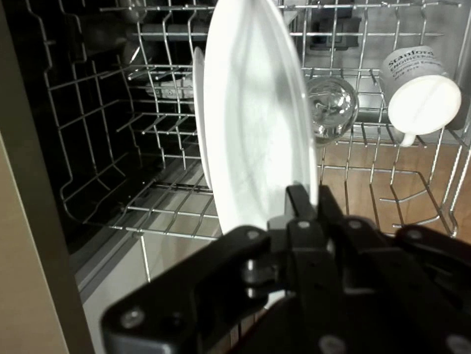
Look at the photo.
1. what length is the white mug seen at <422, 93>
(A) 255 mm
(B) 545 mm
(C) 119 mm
C
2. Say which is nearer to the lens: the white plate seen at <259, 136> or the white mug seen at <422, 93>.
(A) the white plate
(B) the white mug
A
